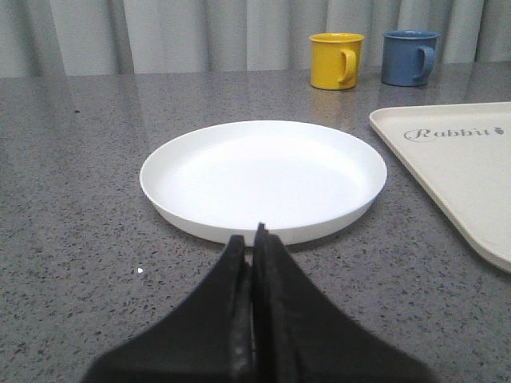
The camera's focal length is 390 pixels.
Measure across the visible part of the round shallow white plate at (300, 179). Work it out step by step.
Actual size ≈ 16.9 cm
Edge pixels: (142, 187), (386, 177)
Size in the image = √((386 − 142)² + (187 − 177)²) = 244 px
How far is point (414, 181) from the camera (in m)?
0.31
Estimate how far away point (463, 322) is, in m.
0.18
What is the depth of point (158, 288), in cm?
20.9
